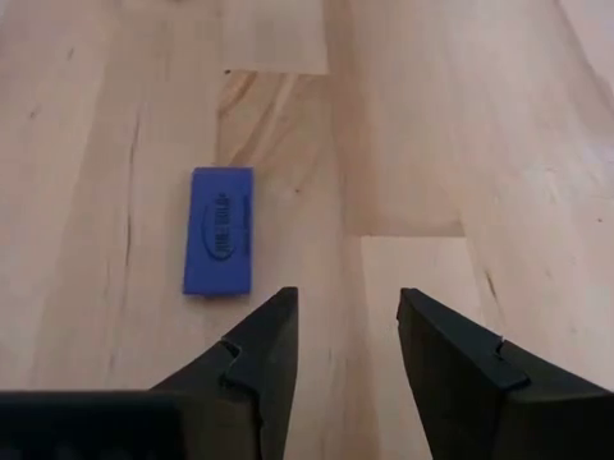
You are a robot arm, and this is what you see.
In this image, is the blue eraser narrower than 5cm? True or false?
Answer:
True
